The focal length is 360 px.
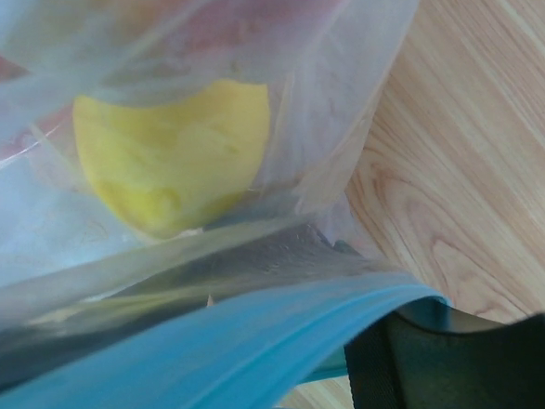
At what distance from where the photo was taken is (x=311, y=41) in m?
0.145

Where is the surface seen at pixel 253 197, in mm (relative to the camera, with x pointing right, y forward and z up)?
(-8, 157, 3)

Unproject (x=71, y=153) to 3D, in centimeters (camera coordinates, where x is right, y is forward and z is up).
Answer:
(-8.7, 15.5, 2.2)

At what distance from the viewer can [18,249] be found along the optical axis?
16.7 centimetres

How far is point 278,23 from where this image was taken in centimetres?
14.5

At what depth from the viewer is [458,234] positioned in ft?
0.512

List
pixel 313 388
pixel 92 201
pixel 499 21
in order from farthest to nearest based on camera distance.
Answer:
pixel 313 388 > pixel 92 201 > pixel 499 21

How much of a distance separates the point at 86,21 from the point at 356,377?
0.162 m

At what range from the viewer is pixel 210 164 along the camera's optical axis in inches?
5.86

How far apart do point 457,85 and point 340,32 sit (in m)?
0.052

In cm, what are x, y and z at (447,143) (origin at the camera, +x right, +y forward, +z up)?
(7.3, 14.8, 2.5)

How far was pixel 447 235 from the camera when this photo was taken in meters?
0.157

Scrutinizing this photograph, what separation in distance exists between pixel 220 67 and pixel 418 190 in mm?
99

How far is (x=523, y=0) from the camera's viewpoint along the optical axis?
13.3 cm

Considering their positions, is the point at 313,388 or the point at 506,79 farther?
the point at 313,388

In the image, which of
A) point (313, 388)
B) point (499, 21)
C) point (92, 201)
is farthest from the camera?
point (313, 388)

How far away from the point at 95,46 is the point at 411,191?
148 mm

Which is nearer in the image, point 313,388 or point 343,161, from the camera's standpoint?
point 343,161

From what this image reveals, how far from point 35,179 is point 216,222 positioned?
0.277 feet

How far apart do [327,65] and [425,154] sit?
0.056 metres

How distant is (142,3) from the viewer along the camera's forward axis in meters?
0.146

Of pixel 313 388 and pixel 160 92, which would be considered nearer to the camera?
pixel 160 92

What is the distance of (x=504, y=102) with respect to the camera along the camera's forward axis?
0.141 m
